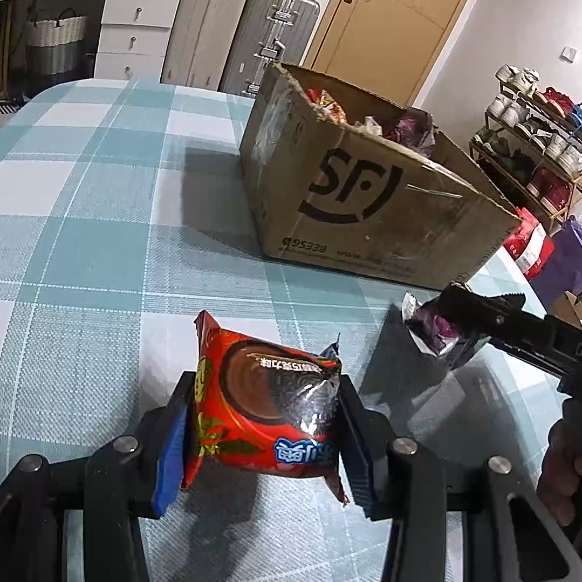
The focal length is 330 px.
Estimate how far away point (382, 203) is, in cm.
21.2
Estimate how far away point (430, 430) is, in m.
0.199
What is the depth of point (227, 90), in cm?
164.8
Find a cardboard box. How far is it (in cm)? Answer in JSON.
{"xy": [339, 197], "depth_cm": 20.6}
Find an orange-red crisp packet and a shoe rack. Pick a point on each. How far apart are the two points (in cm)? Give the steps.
Orange-red crisp packet: at (264, 399), depth ≈ 9.7 cm
Shoe rack: at (539, 206), depth ≈ 137.6 cm
Difference in the image plane ≈ 167.4 cm
Depth difference = 137.6 - 9.7 = 127.9 cm
Straight-line distance = √(difference in the image plane² + depth difference²) = √(167.4² + 127.9²) = 210.7 cm
